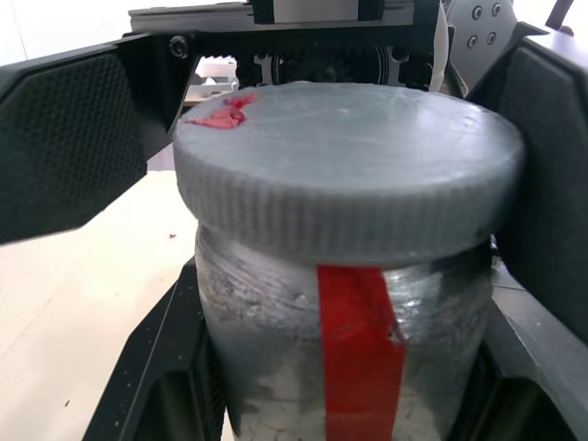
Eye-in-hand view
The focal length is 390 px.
I want to know how far pixel x=213, y=437 is from pixel x=219, y=13. Measure in centimetres. Use a full sentence.
Measured in 3D, the distance from pixel x=213, y=437 to pixel x=219, y=13 is 9.6 centimeters.
Estimate the camera's range to pixel x=202, y=361. Measure in centimetres. Use a full sentence.
Looking through the camera, pixel x=202, y=361 is about 6.0 centimeters away.
Compute the norm of the vector from pixel x=129, y=345 to pixel x=128, y=177. Measure in centimetres. Use a full sentence.
As the crow flies, pixel x=129, y=345 to pixel x=128, y=177 is 3.4 centimeters.
Pixel x=219, y=13 — depth, in centimetres? Use a full sentence.
Relative to the camera, pixel x=219, y=13 sits at a depth of 10.0 centimeters.
Report the depth value at pixel x=45, y=295. Measure in centimetres. Use a full sentence.
Along the camera's viewing axis, pixel x=45, y=295 is 36.4 centimeters out.
Estimate the camera's range to pixel x=303, y=46. Measure in centimetres. Use a full sentence.
The range from the camera to pixel x=303, y=46 is 9.9 centimeters.
